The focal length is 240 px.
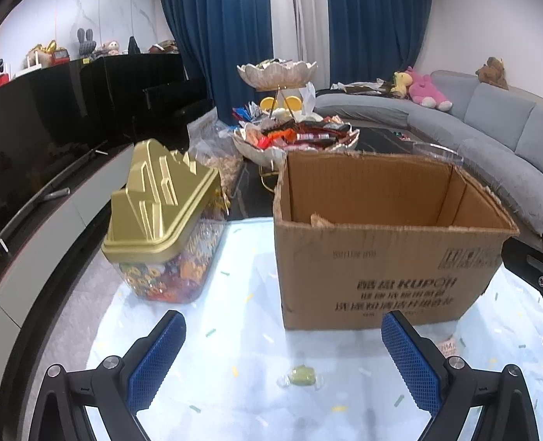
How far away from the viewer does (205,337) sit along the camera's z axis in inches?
9.85

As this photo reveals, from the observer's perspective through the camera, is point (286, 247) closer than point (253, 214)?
Yes

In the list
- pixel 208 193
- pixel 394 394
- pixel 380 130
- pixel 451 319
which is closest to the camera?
pixel 394 394

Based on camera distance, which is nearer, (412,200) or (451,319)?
(451,319)

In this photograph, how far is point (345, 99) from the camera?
168.2 cm

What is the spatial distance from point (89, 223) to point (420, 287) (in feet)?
4.593

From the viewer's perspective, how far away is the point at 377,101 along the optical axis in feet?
5.363

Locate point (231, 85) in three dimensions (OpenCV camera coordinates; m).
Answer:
(-0.435, -1.450, 2.241)

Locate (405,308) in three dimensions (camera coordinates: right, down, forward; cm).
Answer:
(13.7, 8.7, 20.4)

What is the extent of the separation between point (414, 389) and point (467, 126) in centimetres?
195.7

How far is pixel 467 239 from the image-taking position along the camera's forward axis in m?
0.142

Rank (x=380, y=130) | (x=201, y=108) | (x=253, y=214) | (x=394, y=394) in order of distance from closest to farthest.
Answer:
(x=394, y=394) → (x=253, y=214) → (x=380, y=130) → (x=201, y=108)

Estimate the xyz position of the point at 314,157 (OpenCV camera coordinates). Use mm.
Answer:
(50, -76, 275)

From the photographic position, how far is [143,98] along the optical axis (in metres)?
1.257

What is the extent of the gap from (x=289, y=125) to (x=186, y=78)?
2.469 m

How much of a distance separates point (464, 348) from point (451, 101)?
2377 millimetres

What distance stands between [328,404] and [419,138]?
1.821 metres

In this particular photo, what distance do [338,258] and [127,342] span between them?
0.922 feet

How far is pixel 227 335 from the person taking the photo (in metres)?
0.251

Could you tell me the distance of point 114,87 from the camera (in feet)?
4.114

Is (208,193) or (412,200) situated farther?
(208,193)

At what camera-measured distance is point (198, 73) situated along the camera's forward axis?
2.224m

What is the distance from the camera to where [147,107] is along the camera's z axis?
130.7cm
